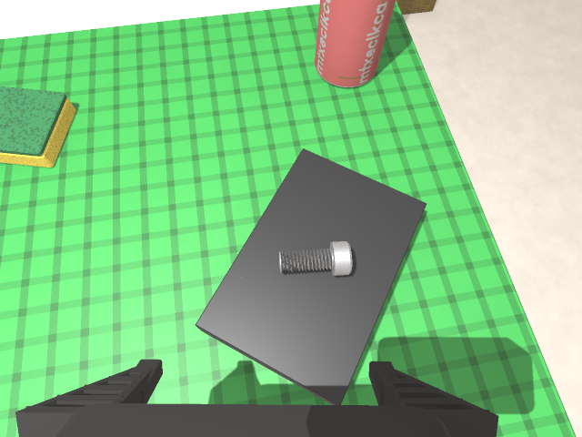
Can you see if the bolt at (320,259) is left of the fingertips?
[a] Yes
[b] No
[b]
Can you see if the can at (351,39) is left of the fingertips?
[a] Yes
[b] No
[b]
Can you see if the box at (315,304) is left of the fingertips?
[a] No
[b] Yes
[a]
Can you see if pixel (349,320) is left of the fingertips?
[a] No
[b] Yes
[a]
